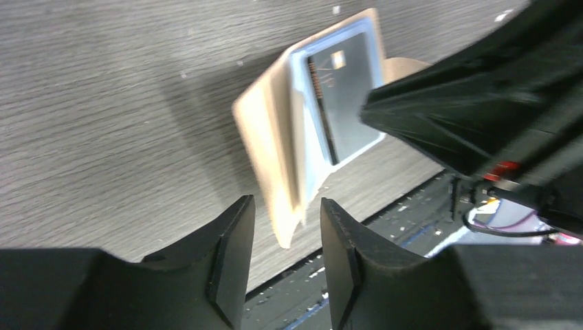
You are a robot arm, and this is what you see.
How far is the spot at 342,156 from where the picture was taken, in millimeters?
242 millimeters
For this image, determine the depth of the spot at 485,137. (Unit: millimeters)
165 millimeters
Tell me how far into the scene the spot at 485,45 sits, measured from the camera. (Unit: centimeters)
15.6 centimeters
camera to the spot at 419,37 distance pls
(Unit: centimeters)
25.7 centimeters
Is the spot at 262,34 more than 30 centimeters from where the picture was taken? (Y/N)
N
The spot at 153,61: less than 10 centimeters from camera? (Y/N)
N
